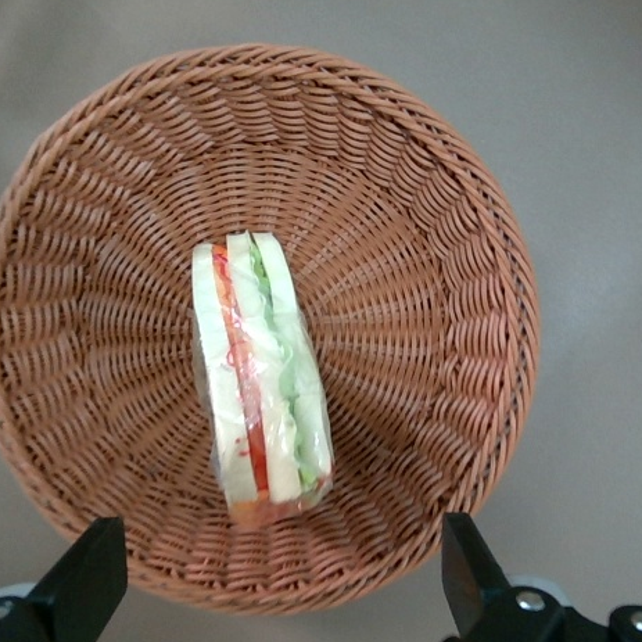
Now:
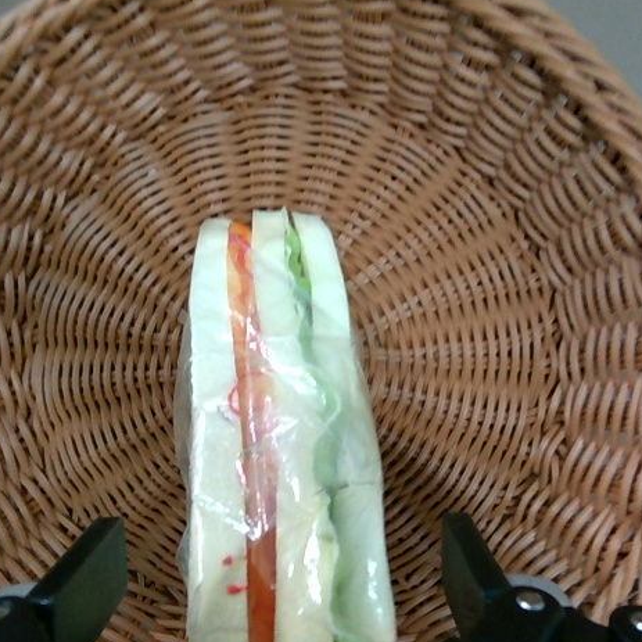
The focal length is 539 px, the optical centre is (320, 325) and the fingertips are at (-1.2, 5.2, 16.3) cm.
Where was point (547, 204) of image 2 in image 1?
[423, 204]
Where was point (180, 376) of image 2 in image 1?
[195, 351]
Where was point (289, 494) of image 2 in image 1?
[267, 403]
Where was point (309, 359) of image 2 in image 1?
[272, 329]
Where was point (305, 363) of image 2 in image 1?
[270, 331]
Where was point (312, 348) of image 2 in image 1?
[274, 322]
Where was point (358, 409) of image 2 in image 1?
[303, 354]
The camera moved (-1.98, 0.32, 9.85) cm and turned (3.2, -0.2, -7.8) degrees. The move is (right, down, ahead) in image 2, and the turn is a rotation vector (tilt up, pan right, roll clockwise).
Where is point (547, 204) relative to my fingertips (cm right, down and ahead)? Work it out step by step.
In image 1: (423, 204)
Lens distortion: small
Without the rotation = (423, 204) rotated by (-3.2, 0.2, 7.8) degrees = (437, 250)
Parallax in x = 437 - 547 = -110 px
Pixels from centre = 437 - 320 = 117 px
Depth = (focal length × move right - pixels from centre × move ahead) / parallax = (539 × (-1.98) - 117 × 9.85) / (-110) = (-1067.22 - 1152.45) / (-110) = -2219.67 / (-110) = 20.2 cm
Right of the camera = (x - centre x) × depth / focal length = (547 - 320) × 20.2 / 539 = 8.5 cm
Down from the camera = (y - centre y) × depth / focal length = (204 - 325) × 20.2 / 539 = -4.5 cm
Offset = (right, down, depth) - fingertips = (8.5, -4.5, 20.2) - (-1.2, 5.2, 16.3) = (9.7, -9.7, 3.9) cm
Is that point where the fingertips would close? no
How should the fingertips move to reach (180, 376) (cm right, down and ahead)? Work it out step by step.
In image 1: (195, 351)
Lens distortion: small
Without the rotation = (195, 351) rotated by (-3.2, 0.2, 7.8) degrees = (192, 364)
Parallax in x = 192 - 180 = 12 px
Pixels from centre = 192 - 320 = -128 px
Depth = (focal length × move right - pixels from centre × move ahead) / parallax = (539 × (-1.98) - (-128) × 9.85) / 12 = (-1067.22 - (-1260.8)) / 12 = 193.58 / 12 = 16.1 cm
Right of the camera = (x - centre x) × depth / focal length = (180 - 320) × 16.1 / 539 = -4.2 cm
Down from the camera = (y - centre y) × depth / focal length = (376 - 325) × 16.1 / 539 = 1.5 cm
Offset = (right, down, depth) - fingertips = (-4.2, 1.5, 16.1) - (-1.2, 5.2, 16.3) = (-3.0, -3.7, -0.2) cm
Is that point where the fingertips would close? no
